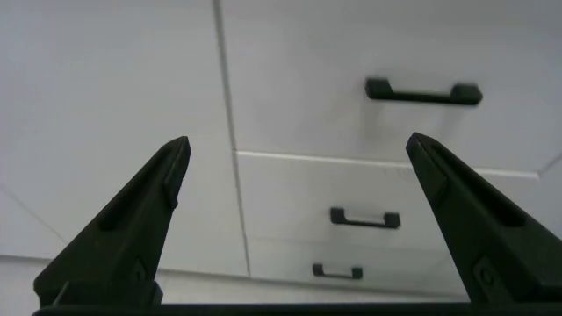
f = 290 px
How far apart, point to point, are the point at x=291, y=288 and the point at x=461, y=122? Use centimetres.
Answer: My estimate is 56.9 cm.
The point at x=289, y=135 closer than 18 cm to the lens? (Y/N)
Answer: N.
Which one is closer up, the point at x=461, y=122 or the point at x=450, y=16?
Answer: The point at x=450, y=16 is closest.
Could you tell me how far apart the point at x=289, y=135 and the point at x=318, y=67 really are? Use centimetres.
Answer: That's roughly 8.8 cm.
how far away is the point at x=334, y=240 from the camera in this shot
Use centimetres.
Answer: The point at x=334, y=240 sits about 49.2 cm away.
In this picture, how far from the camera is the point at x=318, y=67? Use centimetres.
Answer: Roughly 27.0 cm from the viewpoint.
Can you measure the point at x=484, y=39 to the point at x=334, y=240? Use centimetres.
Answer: That's roughly 35.5 cm.
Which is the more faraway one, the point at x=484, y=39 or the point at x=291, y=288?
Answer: I'd go with the point at x=291, y=288.
